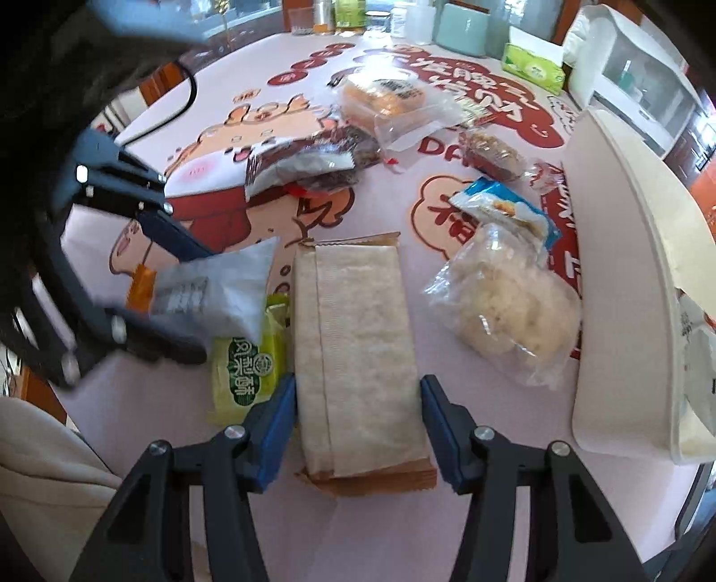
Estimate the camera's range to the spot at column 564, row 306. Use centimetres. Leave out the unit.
12.1

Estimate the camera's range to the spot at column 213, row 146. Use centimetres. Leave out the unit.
21.2

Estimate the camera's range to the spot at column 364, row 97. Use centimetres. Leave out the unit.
17.5

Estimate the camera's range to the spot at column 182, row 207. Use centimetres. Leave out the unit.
18.1

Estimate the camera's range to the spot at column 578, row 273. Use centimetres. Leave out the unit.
16.0

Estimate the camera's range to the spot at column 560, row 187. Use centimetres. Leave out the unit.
19.5

